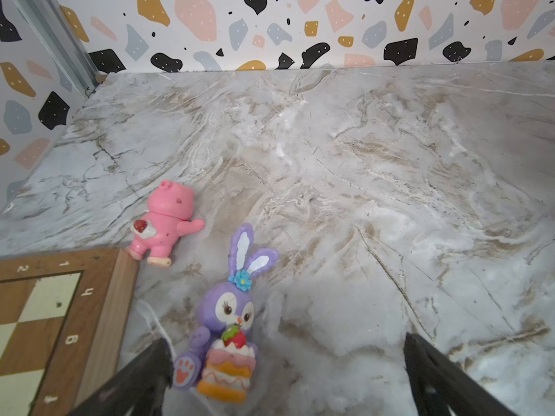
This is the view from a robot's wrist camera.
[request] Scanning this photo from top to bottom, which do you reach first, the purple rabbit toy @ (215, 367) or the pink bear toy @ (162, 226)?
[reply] the pink bear toy
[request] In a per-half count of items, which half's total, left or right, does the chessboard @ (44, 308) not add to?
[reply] right
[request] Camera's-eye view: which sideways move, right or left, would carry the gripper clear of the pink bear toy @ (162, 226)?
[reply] right
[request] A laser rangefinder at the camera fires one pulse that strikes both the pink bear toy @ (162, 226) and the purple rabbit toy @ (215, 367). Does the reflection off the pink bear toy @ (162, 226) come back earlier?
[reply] no
